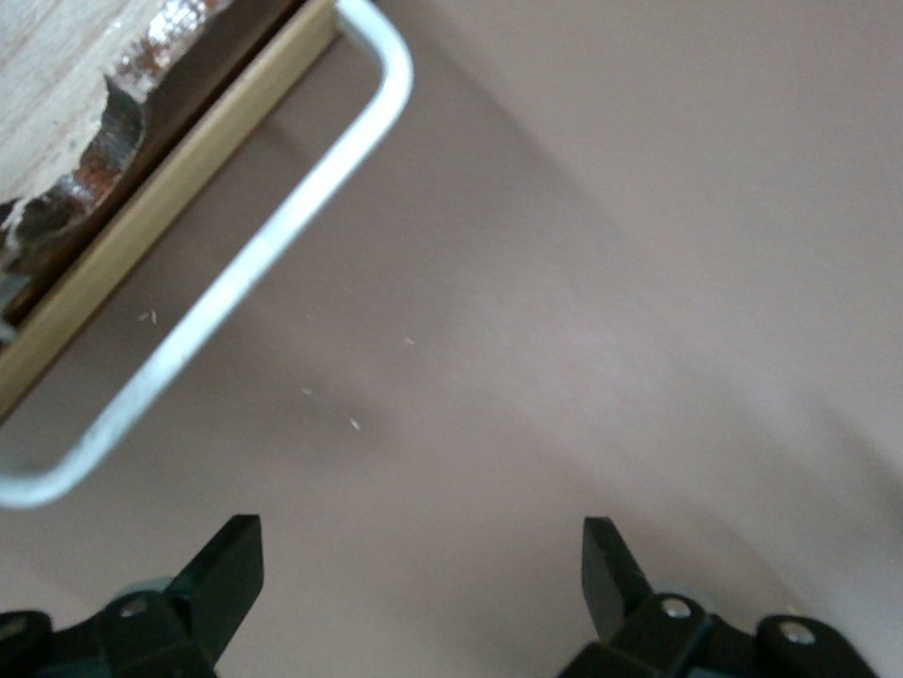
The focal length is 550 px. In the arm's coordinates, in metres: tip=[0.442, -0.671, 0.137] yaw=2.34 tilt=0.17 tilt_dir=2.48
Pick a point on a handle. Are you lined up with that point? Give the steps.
Handle: at (361, 21)
Where the gripper would land: (395, 438)
Error right in the image ≈ -0.012 m
Error up in the image ≈ 0.213 m
Image right, in the arm's axes = (cos(yaw), sin(yaw)) = (cos(2.34), sin(2.34)) = (-0.696, 0.718)
Image up, in the arm's axes = (-sin(yaw), cos(yaw)) = (-0.718, -0.696)
Move = error right * image right + error up * image up = -0.012 * (-0.696, 0.718) + 0.213 * (-0.718, -0.696) = (-0.145, -0.157) m
Goal = tip + move = (0.442, -0.671) + (-0.145, -0.157) = (0.297, -0.828) m
Distance to move = sqrt((-0.145)^2 + (-0.157)^2) = 0.214 m
Lined up (within 0.02 m)? 0.214 >= 0.02, so no
